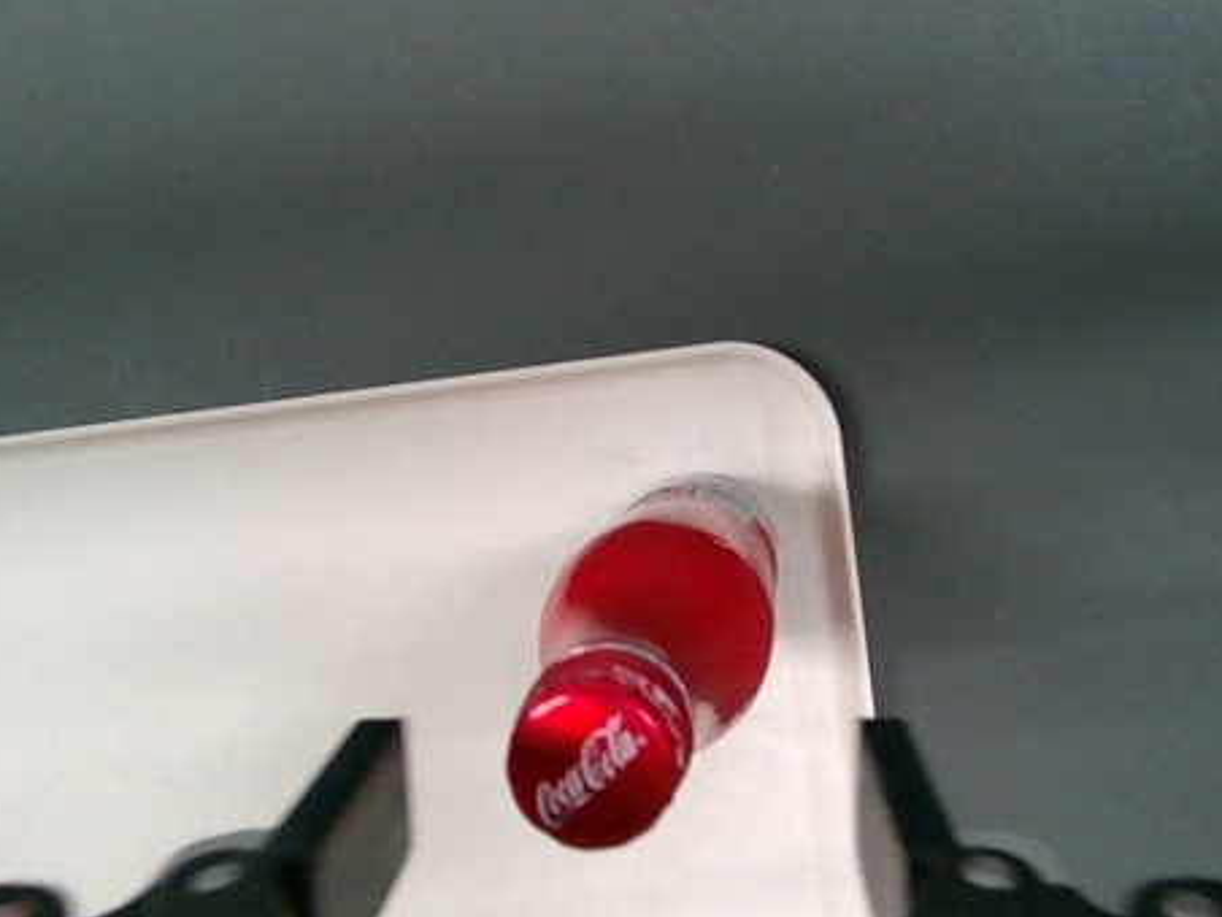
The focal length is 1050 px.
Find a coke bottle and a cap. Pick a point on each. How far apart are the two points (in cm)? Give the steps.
Coke bottle: pixel (661, 604), depth ≈ 20.4 cm
Cap: pixel (601, 742), depth ≈ 14.8 cm
Difference in the image plane ≈ 1.2 cm
Depth difference = 20.4 − 14.8 = 5.6 cm
Straight-line distance = √(difference in the image plane² + depth difference²) = √(1.2² + 5.6²) = 5.7 cm
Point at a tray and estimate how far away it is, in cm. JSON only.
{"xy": [90, 645], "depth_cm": 35.2}
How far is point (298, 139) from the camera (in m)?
0.341
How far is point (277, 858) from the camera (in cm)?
10.9
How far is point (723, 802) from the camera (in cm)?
33.5
